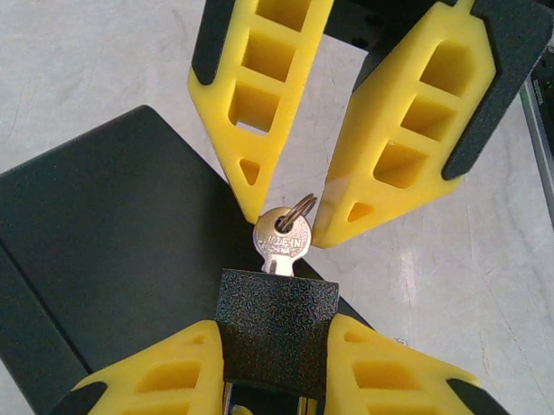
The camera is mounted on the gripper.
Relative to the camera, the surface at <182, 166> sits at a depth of 0.128 m.
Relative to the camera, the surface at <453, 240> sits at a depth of 0.342 m.
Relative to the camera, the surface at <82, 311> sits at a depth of 0.100 m.
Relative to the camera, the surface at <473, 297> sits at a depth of 0.317 m.
